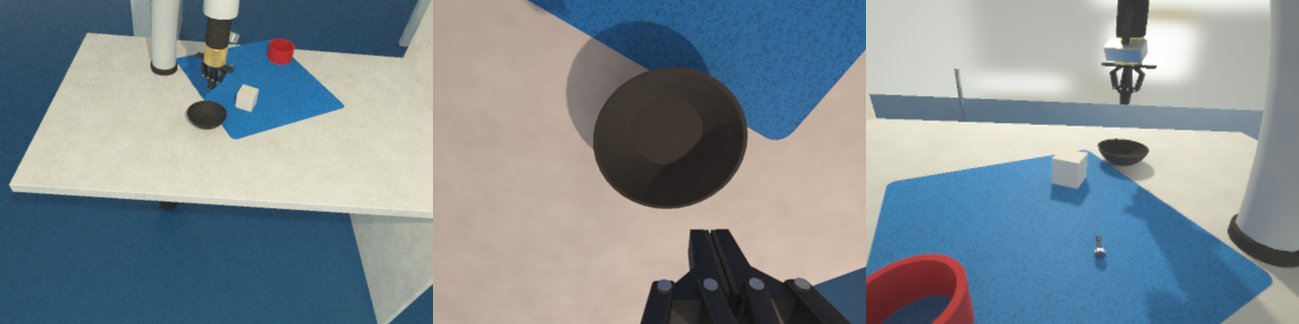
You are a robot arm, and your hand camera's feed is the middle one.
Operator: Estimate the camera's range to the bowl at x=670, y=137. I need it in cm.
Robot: 23.3 cm.
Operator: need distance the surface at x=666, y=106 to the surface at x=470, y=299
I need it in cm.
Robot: 35.1 cm.
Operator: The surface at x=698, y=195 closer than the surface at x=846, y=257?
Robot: Yes.
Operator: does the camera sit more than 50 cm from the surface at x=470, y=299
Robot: No.
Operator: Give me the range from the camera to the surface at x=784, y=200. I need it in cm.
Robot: 27.1 cm.
